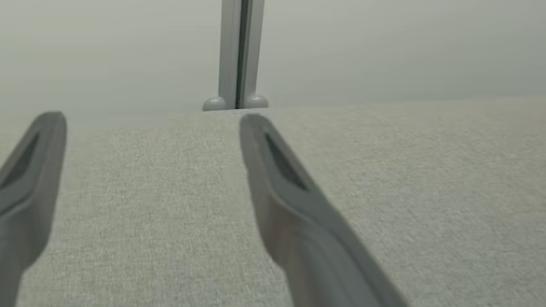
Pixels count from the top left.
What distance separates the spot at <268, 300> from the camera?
26.2 centimeters
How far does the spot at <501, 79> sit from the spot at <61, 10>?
74.7 centimeters
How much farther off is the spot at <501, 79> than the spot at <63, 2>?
27.8 centimeters
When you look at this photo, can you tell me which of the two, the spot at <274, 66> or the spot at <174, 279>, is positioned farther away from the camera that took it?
the spot at <274, 66>
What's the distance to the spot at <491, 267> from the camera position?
30.4 centimeters
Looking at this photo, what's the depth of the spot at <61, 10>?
60.3 centimeters
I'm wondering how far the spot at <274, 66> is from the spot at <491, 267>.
50.9 centimeters
